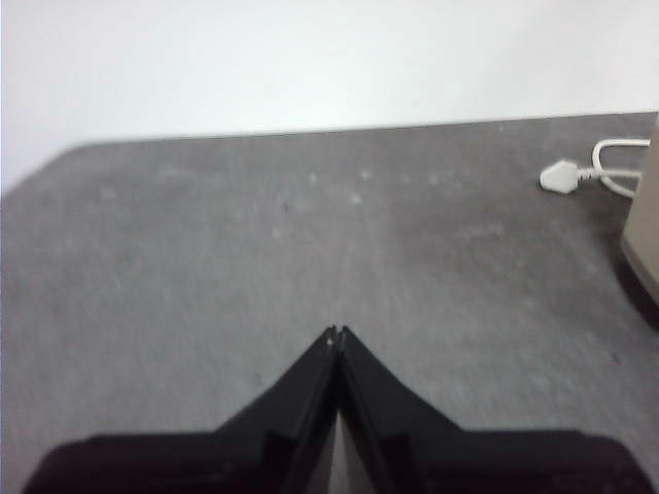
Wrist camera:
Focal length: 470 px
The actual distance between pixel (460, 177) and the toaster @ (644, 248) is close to 0.24 meters.
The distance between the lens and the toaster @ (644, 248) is 0.32 meters.
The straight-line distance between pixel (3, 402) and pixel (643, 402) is 0.37 meters.
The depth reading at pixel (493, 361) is 0.29 meters.
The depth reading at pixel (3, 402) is 0.28 meters.
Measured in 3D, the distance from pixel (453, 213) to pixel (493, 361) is 0.21 meters.
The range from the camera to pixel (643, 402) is 0.26 meters.
